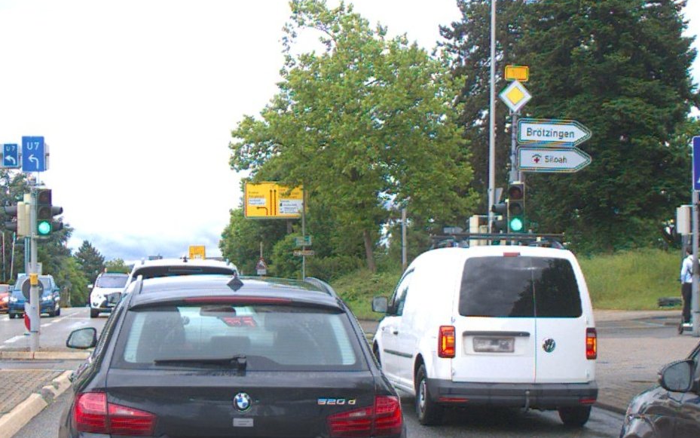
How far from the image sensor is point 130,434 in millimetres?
5504

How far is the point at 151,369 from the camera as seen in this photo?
556 centimetres

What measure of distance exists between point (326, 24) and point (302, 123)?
5.03m

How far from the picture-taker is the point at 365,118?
2046 inches

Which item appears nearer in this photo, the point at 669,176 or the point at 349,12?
the point at 349,12

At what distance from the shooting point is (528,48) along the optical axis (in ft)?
211

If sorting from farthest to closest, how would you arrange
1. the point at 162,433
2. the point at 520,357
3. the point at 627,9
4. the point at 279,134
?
the point at 627,9 > the point at 279,134 > the point at 520,357 > the point at 162,433

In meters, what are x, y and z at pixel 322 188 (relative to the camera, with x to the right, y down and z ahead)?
(-1.55, -1.64, 68.60)

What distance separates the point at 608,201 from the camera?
62.3m

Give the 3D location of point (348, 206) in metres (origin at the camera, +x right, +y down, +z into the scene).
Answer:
(-0.09, -0.53, 56.56)

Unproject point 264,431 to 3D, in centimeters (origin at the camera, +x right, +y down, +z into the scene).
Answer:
(-40, 95, 565)

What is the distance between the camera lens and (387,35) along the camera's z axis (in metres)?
57.9

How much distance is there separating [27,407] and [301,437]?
7.34 metres

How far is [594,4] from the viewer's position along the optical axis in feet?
197

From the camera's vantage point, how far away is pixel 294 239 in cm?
6654

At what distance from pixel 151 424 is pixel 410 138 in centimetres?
4852

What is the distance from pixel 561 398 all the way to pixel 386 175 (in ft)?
148

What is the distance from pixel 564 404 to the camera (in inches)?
483

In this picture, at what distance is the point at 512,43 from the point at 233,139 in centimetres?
2313

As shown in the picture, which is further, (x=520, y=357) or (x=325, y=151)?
(x=325, y=151)

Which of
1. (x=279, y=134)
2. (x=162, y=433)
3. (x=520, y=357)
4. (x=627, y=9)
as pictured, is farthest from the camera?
(x=627, y=9)

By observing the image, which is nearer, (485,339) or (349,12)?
(485,339)

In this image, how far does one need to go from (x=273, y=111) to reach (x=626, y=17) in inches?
694
